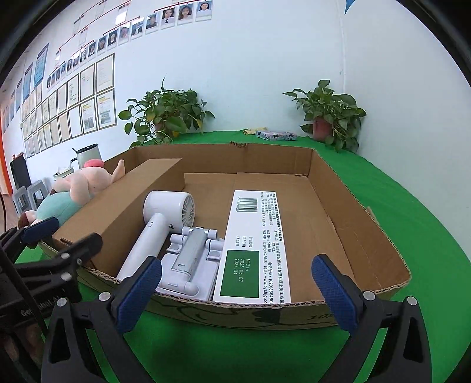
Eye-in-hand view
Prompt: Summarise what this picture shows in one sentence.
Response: A black gripper is in front of an open cardboard box holding a white and green box and white plastic items on a green surface, with potted plants and a wall of framed papers behind.

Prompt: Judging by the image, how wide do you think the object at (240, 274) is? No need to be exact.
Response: roughly 0.03 m

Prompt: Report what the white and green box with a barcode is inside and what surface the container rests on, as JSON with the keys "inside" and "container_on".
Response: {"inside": "open cardboard box", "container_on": "green table surface"}

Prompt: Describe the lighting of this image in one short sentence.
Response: The scene is brightly and evenly lit.

